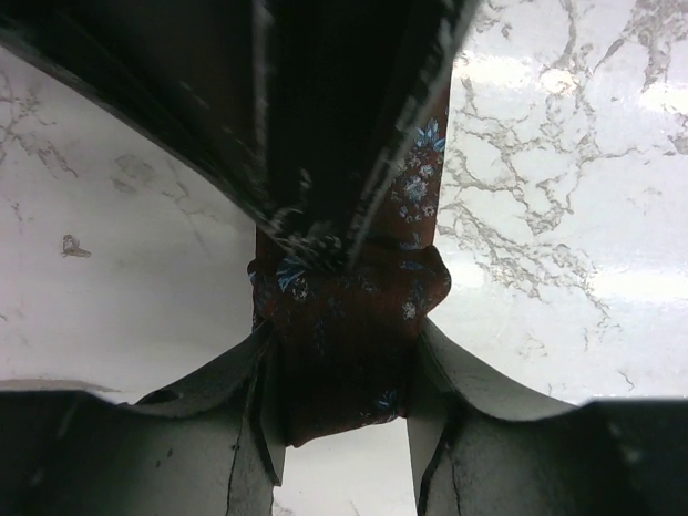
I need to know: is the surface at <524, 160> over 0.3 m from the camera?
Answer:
no
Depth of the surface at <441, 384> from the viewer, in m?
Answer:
Roughly 0.080 m from the viewpoint.
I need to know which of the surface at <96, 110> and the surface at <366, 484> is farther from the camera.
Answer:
The surface at <366, 484> is farther.
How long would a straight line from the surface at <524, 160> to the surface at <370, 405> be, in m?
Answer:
approx 0.100 m
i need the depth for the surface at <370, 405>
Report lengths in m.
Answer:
Looks like 0.113 m.
